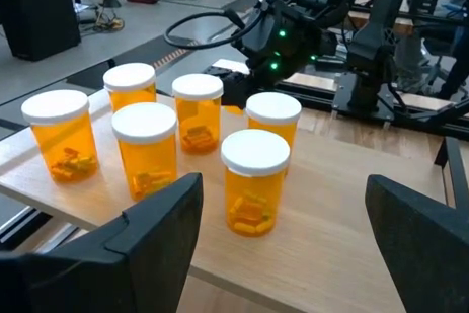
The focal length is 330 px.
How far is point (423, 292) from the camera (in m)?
0.076
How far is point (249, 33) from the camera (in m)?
0.457
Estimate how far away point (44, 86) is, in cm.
233.2
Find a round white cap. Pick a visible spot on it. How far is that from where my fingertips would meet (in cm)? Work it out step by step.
Where the fingertips would meet: pixel (291, 190), depth: about 11.0 cm
Round white cap: pixel (194, 86), depth: about 28.9 cm
Ahead = object depth - fingertip depth = 28.9 - 11.0 = 17.9 cm
Right of the fingertips: about -6.8 cm
Down from the fingertips: about -6.0 cm
Total distance = sqrt(ahead^2 + right^2 + down^2) = sqrt(17.9^2 + (-6.8)^2 + (-6.0)^2) = 20.1 cm
